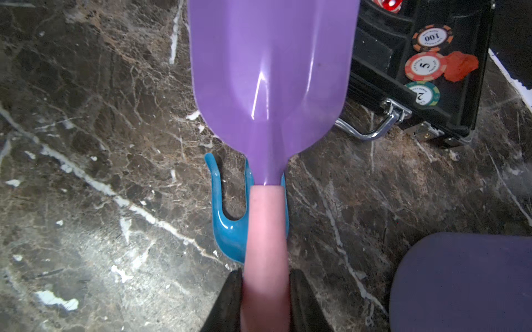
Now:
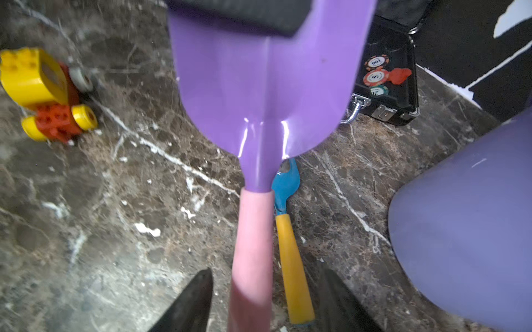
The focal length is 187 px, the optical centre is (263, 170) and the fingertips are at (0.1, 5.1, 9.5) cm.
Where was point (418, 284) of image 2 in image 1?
out of view
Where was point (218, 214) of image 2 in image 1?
[167, 275]
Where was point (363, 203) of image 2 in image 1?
[366, 259]
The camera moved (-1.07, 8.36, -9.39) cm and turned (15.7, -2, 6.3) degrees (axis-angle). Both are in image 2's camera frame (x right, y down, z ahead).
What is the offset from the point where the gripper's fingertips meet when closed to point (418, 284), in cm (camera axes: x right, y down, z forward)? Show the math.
Same point in image 1: out of view, so can't triangulate
Depth by eye ≈ 21.2 cm
Right of the camera ≈ 17.7 cm
Down from the camera ≈ 12.1 cm
Offset = (right, down, depth) − fingertips = (17.7, 12.1, 21.2) − (0.1, 5.1, 9.5) = (17.6, 7.0, 11.7) cm
Between the fingers? no
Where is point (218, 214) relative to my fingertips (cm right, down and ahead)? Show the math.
Same point in image 1: (167, 275)
Lens distortion: small
Corrected for the turn = (167, 275) rotated by (-15.7, 2, -6.3) degrees = (171, 367)
Shift in y = 367 − 214 = 153 px
Pixels from centre = 367 − 170 = 197 px
Depth = (focal length × move down − pixels from centre × move ahead) / shift = (187 × 8.36 − 197 × (-9.39)) / 153 = (1563.32 − (-1849.83)) / 153 = 3413.15 / 153 = 22.3 cm
Right of the camera ≈ -5.4 cm
Down from the camera ≈ 4.8 cm
Offset = (right, down, depth) − fingertips = (-5.4, 4.8, 22.3) − (0.1, 5.1, 9.5) = (-5.5, -0.3, 12.8) cm
Between the fingers? no
